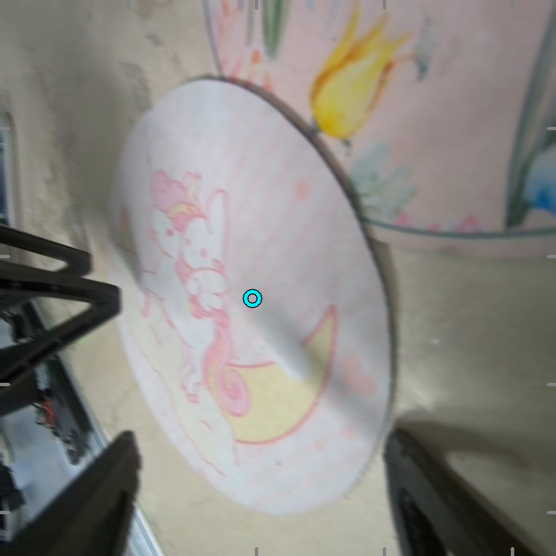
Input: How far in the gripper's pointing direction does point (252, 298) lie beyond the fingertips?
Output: 48 mm
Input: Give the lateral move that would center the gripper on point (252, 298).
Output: Left 5 mm
